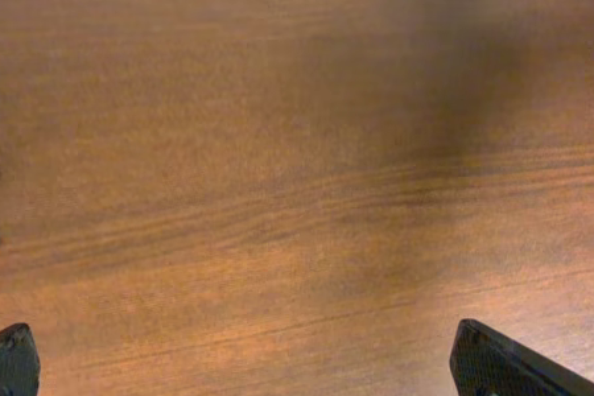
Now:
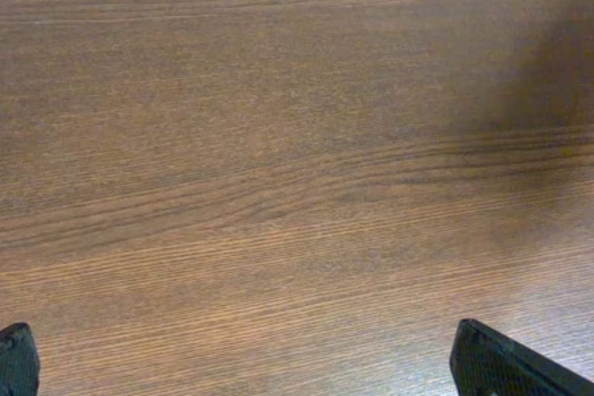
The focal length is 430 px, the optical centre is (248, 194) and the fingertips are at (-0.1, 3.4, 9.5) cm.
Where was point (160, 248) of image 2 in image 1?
[167, 269]
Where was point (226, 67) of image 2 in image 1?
[230, 94]
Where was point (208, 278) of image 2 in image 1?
[214, 298]
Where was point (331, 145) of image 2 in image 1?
[332, 168]
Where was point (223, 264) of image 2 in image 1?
[228, 285]
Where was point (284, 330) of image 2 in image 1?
[288, 349]
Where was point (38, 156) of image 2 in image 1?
[52, 180]
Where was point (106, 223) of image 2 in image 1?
[115, 245]
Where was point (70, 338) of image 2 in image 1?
[80, 357]
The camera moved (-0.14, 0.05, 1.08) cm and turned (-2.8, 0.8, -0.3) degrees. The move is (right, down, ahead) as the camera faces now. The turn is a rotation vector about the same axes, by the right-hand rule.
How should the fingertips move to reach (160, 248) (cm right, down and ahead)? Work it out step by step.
Same point in image 1: (167, 269)
Lens distortion: small
Without the rotation = (167, 269) rotated by (2.8, -0.8, 0.3) degrees = (161, 247)
Parallax in x = 161 - 160 = 1 px, too small to triangulate
Depth by eye ~ 28.5 cm
Right of the camera = (x - centre x) * depth / focal length = (160 - 248) * 28.5 / 430 = -5.8 cm
Down from the camera = (y - centre y) * depth / focal length = (248 - 194) * 28.5 / 430 = 3.6 cm
From the fingertips = (right, down, depth) - fingertips = (-5.8, 3.6, 28.5) - (-0.1, 3.4, 9.5) = (-5.7, 0.2, 19.0) cm
Between the fingers? no
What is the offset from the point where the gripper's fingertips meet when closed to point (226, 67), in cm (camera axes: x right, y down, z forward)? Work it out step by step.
Same point in image 1: (230, 94)
Lens distortion: small
Without the rotation = (230, 94) rotated by (2.8, -0.8, 0.3) degrees = (224, 71)
Parallax in y = 71 - 67 = 4 px, too small to triangulate
Depth by eye ~ 33.0 cm
Right of the camera = (x - centre x) * depth / focal length = (226 - 248) * 33.0 / 430 = -1.7 cm
Down from the camera = (y - centre y) * depth / focal length = (67 - 194) * 33.0 / 430 = -9.7 cm
From the fingertips = (right, down, depth) - fingertips = (-1.7, -9.7, 33.0) - (-0.1, 3.4, 9.5) = (-1.6, -13.1, 23.5) cm
Between the fingers? no
